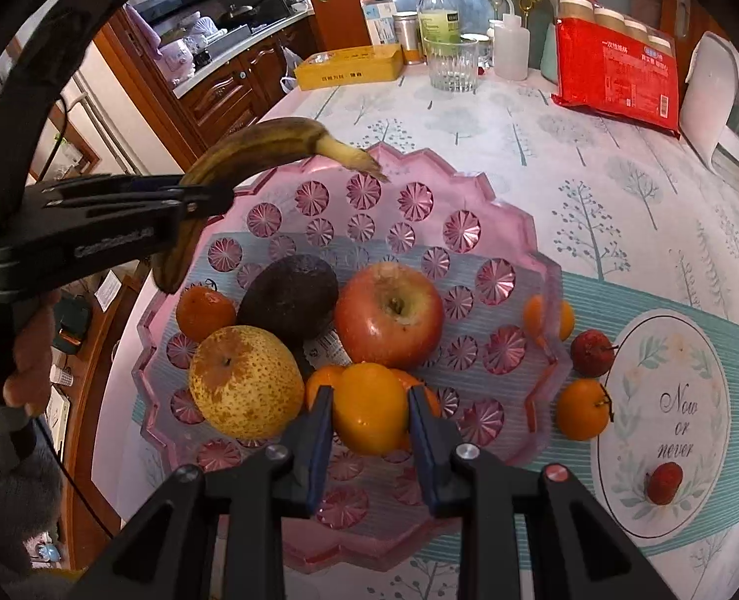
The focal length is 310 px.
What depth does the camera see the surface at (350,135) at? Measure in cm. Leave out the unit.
34.5
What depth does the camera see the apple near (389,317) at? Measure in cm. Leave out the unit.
15.8
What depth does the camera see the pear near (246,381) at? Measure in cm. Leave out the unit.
13.8
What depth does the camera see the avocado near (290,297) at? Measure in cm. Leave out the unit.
18.6
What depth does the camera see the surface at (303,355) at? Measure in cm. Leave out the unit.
21.3
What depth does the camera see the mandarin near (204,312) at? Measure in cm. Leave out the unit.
17.3
